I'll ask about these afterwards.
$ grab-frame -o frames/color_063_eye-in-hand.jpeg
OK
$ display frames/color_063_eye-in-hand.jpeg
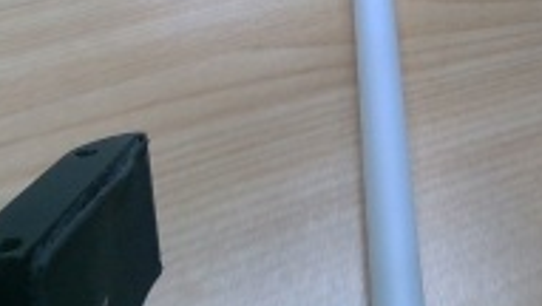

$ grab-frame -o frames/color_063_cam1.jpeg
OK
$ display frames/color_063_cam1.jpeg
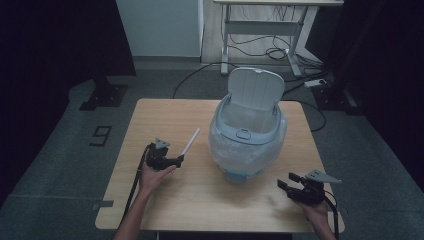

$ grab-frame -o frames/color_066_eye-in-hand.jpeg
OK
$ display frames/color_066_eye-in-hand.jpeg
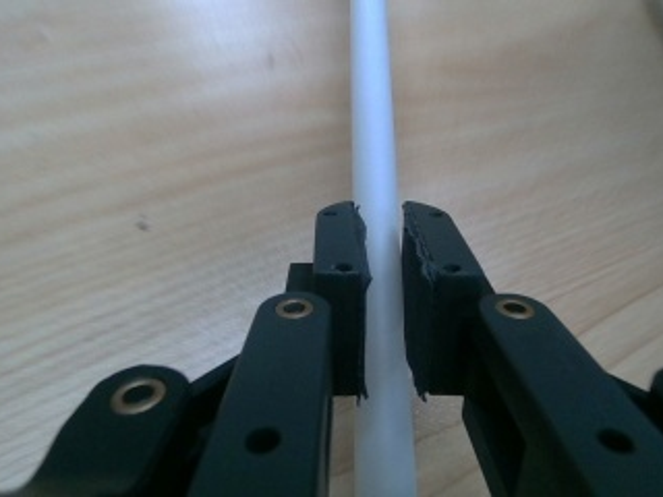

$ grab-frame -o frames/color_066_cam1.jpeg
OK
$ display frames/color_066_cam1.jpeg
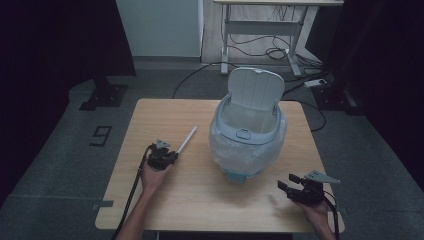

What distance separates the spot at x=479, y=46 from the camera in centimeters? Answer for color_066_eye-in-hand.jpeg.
18.0 cm
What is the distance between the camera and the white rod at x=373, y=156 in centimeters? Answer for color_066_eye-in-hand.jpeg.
12.8 cm
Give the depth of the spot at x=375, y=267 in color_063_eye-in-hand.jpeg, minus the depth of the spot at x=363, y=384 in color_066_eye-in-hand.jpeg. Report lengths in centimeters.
5.1 cm
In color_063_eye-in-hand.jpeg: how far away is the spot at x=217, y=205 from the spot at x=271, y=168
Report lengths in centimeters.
1.7 cm
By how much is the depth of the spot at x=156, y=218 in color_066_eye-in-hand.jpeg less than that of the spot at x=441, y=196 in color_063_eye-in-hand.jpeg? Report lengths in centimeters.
2.4 cm
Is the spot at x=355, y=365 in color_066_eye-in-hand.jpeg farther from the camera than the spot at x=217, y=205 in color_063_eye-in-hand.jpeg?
no
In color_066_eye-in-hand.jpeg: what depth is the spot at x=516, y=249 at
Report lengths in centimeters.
13.6 cm
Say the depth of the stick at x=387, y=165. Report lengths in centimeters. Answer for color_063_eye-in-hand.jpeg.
15.4 cm
